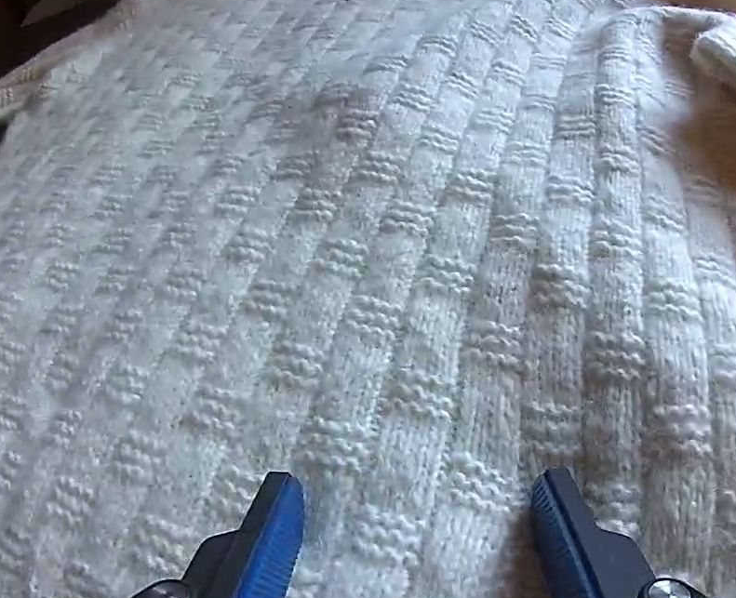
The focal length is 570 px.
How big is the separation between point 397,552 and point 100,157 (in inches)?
8.86

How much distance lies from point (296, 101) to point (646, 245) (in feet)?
0.519

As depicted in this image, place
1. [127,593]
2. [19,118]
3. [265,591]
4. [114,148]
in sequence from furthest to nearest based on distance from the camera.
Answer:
[19,118], [114,148], [127,593], [265,591]

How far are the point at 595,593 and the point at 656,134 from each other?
0.520 ft

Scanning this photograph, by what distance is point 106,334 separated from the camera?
0.178 metres

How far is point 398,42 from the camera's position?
10.03 inches

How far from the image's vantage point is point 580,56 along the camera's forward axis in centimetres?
21.9

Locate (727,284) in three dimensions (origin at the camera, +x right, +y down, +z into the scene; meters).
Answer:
(0.098, -0.005, 0.134)

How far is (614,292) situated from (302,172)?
0.117 metres

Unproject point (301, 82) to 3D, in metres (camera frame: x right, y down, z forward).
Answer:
(-0.031, -0.099, 0.248)

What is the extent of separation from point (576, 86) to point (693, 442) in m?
0.150

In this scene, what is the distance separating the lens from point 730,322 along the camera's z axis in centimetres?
12.4

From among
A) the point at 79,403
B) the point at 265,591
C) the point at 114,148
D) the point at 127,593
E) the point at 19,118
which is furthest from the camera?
the point at 19,118

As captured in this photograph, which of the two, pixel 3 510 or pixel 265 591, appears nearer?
pixel 265 591

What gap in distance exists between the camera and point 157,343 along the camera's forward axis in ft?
0.561

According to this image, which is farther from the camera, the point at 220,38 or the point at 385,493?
the point at 220,38

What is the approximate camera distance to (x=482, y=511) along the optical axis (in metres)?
0.120

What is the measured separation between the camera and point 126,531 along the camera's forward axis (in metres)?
0.133

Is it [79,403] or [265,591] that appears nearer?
[265,591]

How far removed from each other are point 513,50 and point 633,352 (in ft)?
0.535

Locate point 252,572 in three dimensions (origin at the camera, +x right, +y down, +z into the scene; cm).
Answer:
(-2.0, 4.6, 8.8)

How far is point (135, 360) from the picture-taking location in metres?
0.168

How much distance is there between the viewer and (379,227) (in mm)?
178
